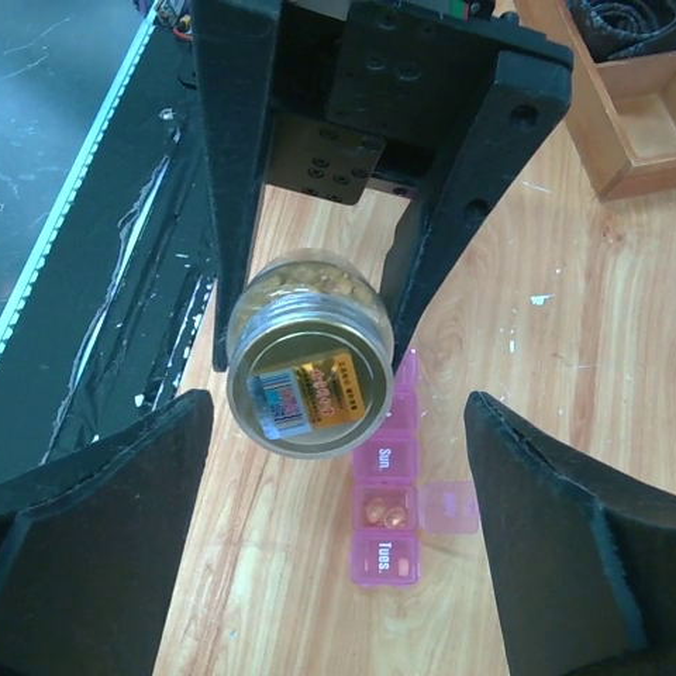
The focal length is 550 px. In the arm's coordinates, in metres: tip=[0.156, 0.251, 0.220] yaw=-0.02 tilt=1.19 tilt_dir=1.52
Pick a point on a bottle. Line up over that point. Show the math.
Bottle: pixel (310, 331)
Spot straight below the gripper: (336, 406)
Gap right in the picture ≈ -0.007 m
Gap up in the picture ≈ 0.012 m
Picture right, in the arm's axes = (cos(yaw), sin(yaw)) = (cos(-0.02), sin(-0.02)) = (1.000, -0.020)
Picture up, in the arm's axes = (-sin(yaw), cos(yaw)) = (0.020, 1.000)
Move = gap right · picture right + gap up · picture up = -0.007 · (1.000, -0.020) + 0.012 · (0.020, 1.000) = (-0.007, 0.012) m
Goal = tip + move = (0.156, 0.251) + (-0.007, 0.012) = (0.149, 0.263) m
Length of the move = √((-0.007)² + 0.012²) = 0.014 m
Lined up to begin with (within 0.02 m)? 0.014 < 0.02, so yes
